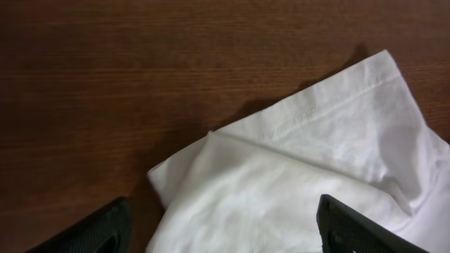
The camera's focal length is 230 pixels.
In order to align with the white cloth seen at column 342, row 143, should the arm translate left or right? Right!
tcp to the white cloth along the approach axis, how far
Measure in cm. Looks like 6.4 centimeters.
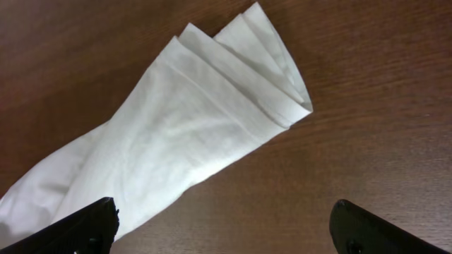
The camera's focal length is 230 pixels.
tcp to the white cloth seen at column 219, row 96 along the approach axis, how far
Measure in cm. Looks like 11.0 centimeters.
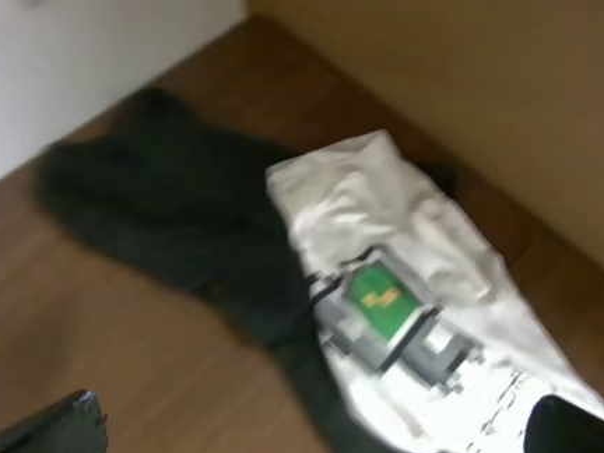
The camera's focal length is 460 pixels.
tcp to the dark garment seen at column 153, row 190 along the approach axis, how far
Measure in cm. Looks like 33.8 centimeters.
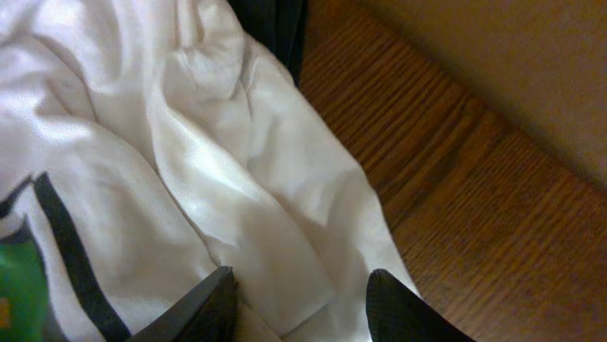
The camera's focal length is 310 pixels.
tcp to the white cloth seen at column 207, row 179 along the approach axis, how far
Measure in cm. Looks like 2.5 centimeters.
